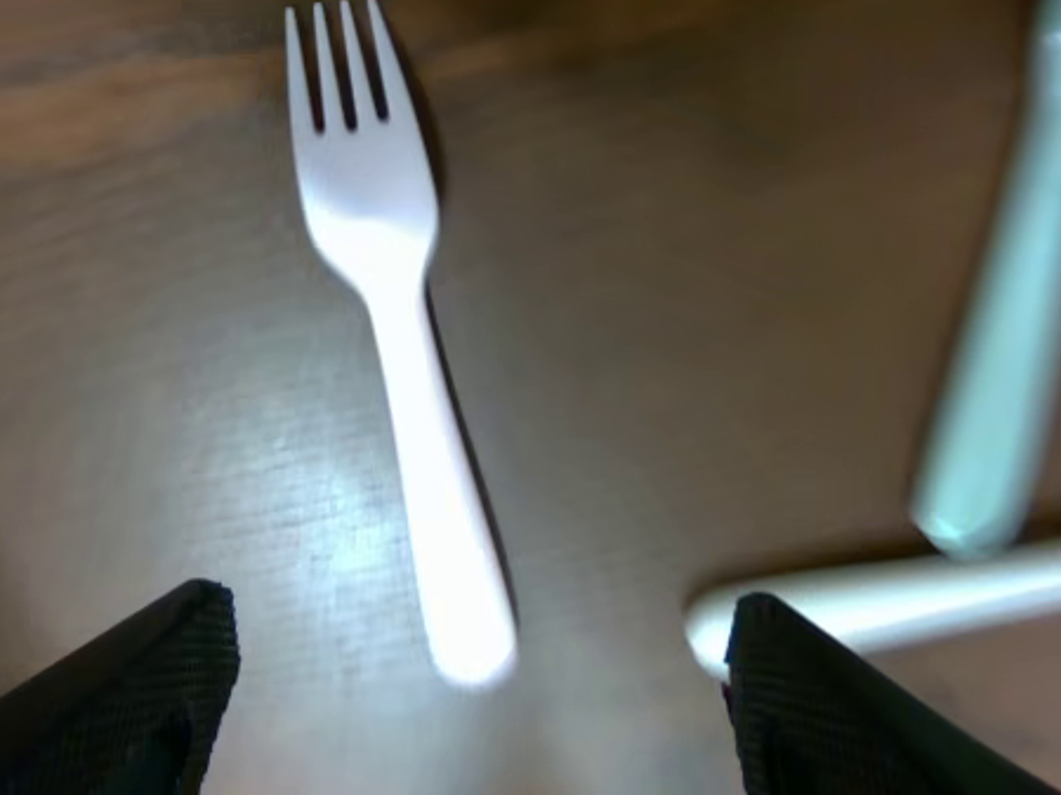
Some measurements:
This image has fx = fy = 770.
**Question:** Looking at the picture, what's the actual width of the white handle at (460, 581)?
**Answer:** 1.7cm

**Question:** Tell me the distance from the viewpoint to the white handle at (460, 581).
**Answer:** 18.8cm

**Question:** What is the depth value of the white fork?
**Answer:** 15.0cm

